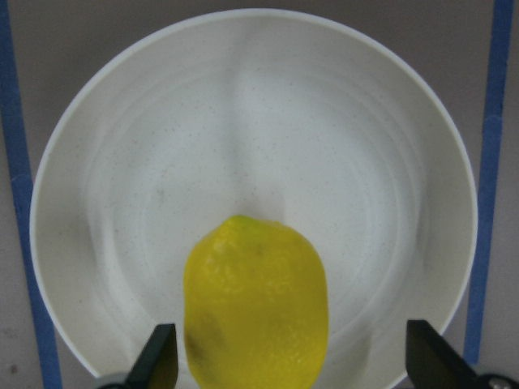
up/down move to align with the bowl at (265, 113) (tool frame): Up by 93 mm.
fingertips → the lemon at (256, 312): 33 mm.
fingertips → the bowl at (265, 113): 97 mm.
